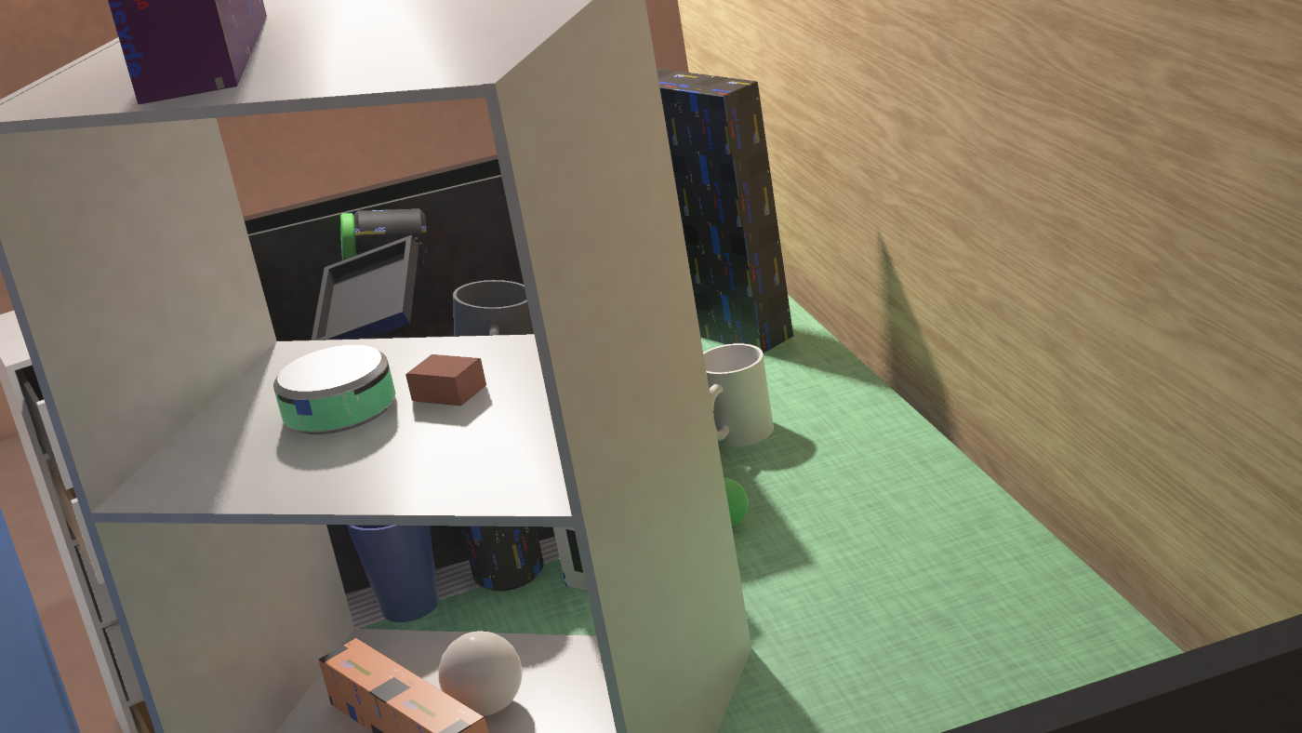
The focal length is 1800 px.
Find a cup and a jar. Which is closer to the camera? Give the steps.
Cup: pixel (398, 568), depth ≈ 157.8 cm
Jar: pixel (381, 231), depth ≈ 208.9 cm
Depths: 157.8 < 208.9
Answer: cup
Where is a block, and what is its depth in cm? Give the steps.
Position in the image: (445, 379)
Opposite edges: (405, 376), (485, 383)
Apparent span = √((485 - 405)² + (383 - 376)²) = 80 px
True span ≈ 5.8 cm
Depth = focal length × true span / apparent span = 1800 × 5.8 / 80 = 130.5 cm
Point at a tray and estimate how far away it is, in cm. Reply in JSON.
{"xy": [367, 293], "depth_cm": 201.6}
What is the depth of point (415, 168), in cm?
482.7
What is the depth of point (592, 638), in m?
1.520
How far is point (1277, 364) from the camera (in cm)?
120.7
